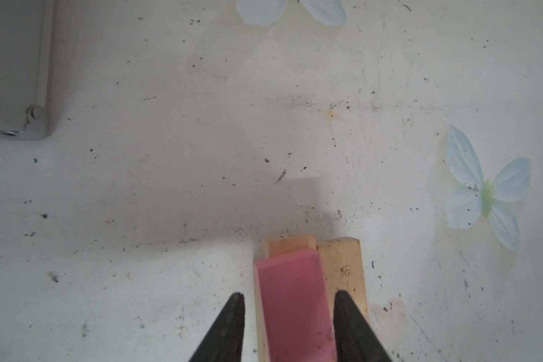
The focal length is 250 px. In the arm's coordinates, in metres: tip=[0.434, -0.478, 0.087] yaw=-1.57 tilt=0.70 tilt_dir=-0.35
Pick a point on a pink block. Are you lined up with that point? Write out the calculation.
Pink block: at (290, 273)
Where the gripper would land if lowered vertically: (282, 302)
Error right in the image ≈ 0.004 m
Error up in the image ≈ 0.010 m
Image right, in the arm's axes = (cos(yaw), sin(yaw)) = (cos(-1.57), sin(-1.57)) = (0.001, -1.000)
Image up, in the arm's axes = (-sin(yaw), cos(yaw)) = (1.000, 0.001)
Move = error right * image right + error up * image up = 0.004 * (0.001, -1.000) + 0.010 * (1.000, 0.001) = (0.010, -0.004) m
Goal = tip + move = (0.434, -0.478) + (0.010, -0.004) = (0.444, -0.482) m
Distance to move = sqrt(0.010^2 + (-0.004)^2) = 0.011 m
Lined up (within 0.02 m)? 0.011 < 0.02, so yes
